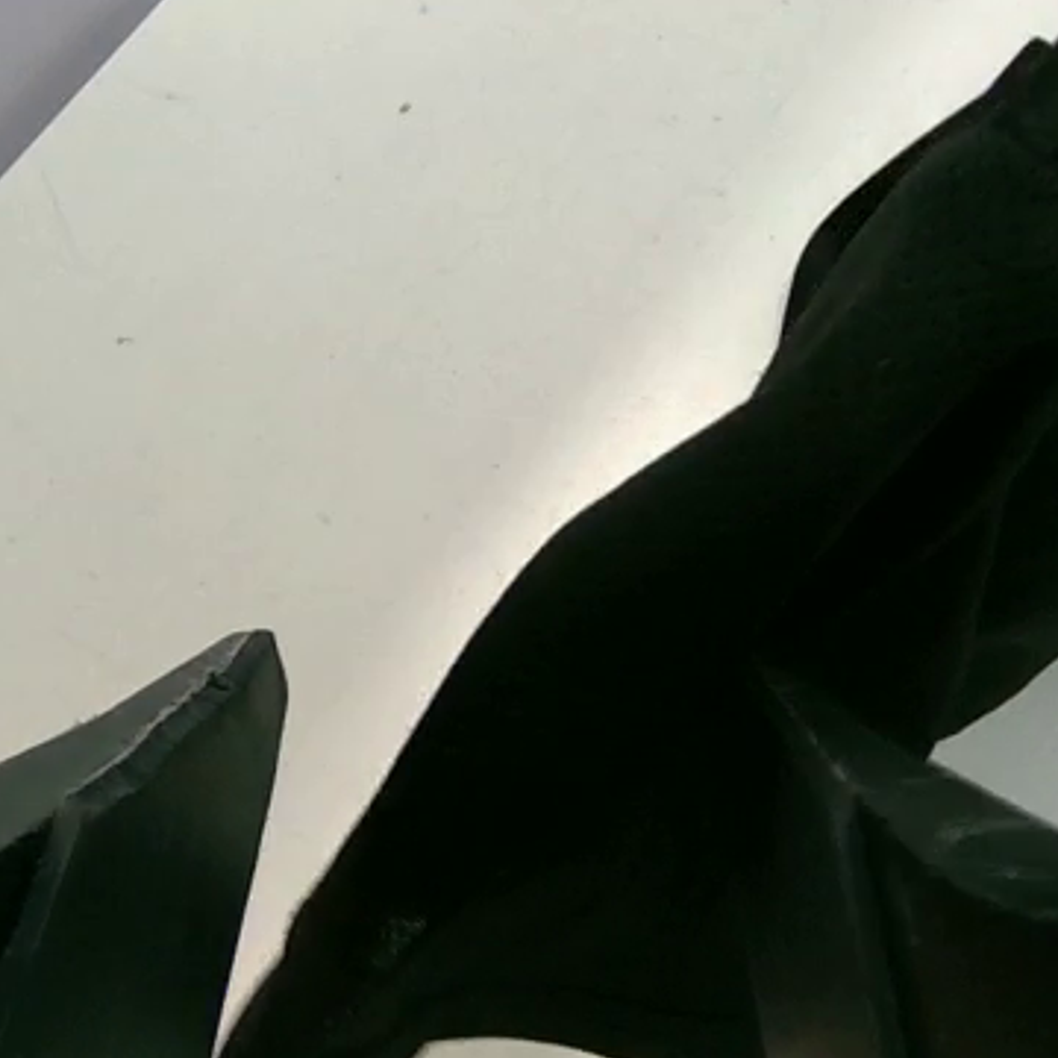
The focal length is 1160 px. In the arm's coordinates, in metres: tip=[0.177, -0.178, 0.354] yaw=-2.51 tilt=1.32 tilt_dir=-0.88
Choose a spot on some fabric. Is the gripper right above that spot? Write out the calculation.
Fabric: at (1033, 301)
Where the gripper would land: (730, 927)
Error right in the picture ≈ 0.061 m
Error up in the picture ≈ 0.015 m
Picture right, in the arm's axes = (cos(yaw), sin(yaw)) = (cos(-2.51), sin(-2.51)) = (-0.807, -0.590)
Picture up, in the arm's axes = (-sin(yaw), cos(yaw)) = (0.590, -0.807)
Move = error right × picture right + error up × picture up = 0.061 × (-0.807, -0.590) + 0.015 × (0.590, -0.807) = (-0.040, -0.048) m
Target = tip + move = (0.177, -0.178) + (-0.040, -0.048) = (0.137, -0.226) m
Distance to move = √((-0.040)² + (-0.048)²) = 0.062 m
Lined up (within 0.02 m)? 0.062 ≥ 0.02, so no
